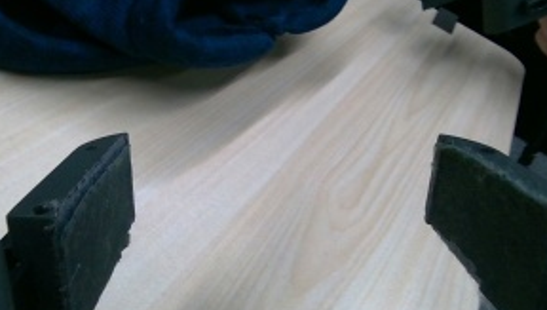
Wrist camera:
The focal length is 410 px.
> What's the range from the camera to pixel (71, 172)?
7.2 centimeters
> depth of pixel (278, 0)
23.8 centimeters
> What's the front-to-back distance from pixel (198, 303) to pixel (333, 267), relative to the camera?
3.0 centimeters
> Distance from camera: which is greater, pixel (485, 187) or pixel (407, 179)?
Pixel (407, 179)
